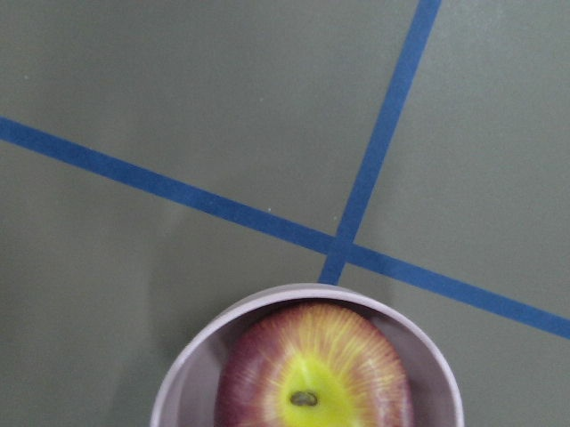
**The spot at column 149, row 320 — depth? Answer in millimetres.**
About 205 millimetres from the camera.

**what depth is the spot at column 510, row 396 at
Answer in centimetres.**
Depth: 22.3 centimetres.

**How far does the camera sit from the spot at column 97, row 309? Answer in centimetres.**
Estimated at 20.3 centimetres.

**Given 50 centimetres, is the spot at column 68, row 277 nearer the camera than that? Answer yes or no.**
Yes

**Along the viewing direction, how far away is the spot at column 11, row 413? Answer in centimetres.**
20.7 centimetres or so.

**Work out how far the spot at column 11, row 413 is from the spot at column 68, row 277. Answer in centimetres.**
About 7.8 centimetres, straight-line.

